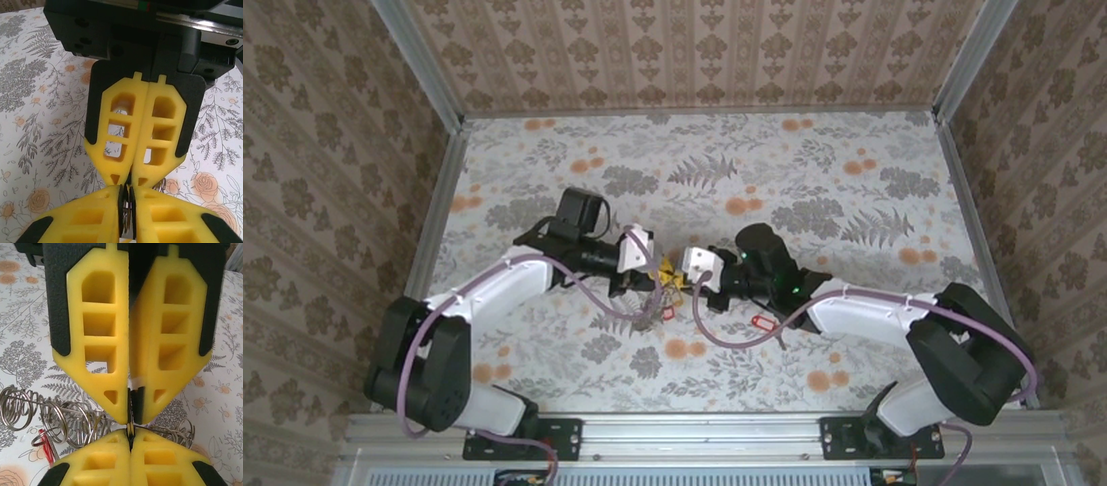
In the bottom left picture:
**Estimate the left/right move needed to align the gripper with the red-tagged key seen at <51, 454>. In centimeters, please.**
Left 7.3 centimeters.

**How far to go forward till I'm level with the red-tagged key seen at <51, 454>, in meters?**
0.064 meters.

